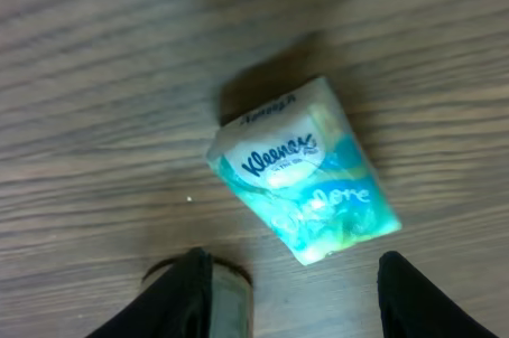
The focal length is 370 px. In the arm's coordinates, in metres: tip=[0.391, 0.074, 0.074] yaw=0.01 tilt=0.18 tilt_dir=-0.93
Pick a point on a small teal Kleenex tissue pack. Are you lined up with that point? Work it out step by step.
Small teal Kleenex tissue pack: at (305, 172)
Going straight down, the gripper lands at: (290, 162)
Gap right in the picture ≈ 0.005 m
Gap up in the picture ≈ -0.005 m
Picture right, in the arm's axes = (cos(yaw), sin(yaw)) = (cos(0.01), sin(0.01)) = (1.000, 0.010)
Picture up, in the arm's axes = (-sin(yaw), cos(yaw)) = (-0.010, 1.000)
Move = gap right × picture right + gap up × picture up = 0.005 × (1.000, 0.010) + (-0.005) × (-0.010, 1.000) = (0.005, -0.005) m
Target = tip + move = (0.391, 0.074) + (0.005, -0.005) = (0.396, 0.069) m
Distance to move = √(0.005² + (-0.005)²) = 0.007 m
Lined up (within 0.02 m)? 0.007 < 0.02, so yes
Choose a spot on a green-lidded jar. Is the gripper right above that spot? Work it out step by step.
Green-lidded jar: at (234, 299)
Going straight down, the gripper lands at: (290, 162)
Gap right in the picture ≈ -0.031 m
Gap up in the picture ≈ -0.098 m
Picture right, in the arm's axes = (cos(yaw), sin(yaw)) = (cos(0.01), sin(0.01)) = (1.000, 0.010)
Picture up, in the arm's axes = (-sin(yaw), cos(yaw)) = (-0.010, 1.000)
Move = gap right × picture right + gap up × picture up = -0.031 × (1.000, 0.010) + (-0.098) × (-0.010, 1.000) = (-0.030, -0.098) m
Target = tip + move = (0.391, 0.074) + (-0.030, -0.098) = (0.361, -0.024) m
Distance to move = √((-0.030)² + (-0.098)²) = 0.102 m
Lined up (within 0.02 m)? 0.102 ≥ 0.02, so no
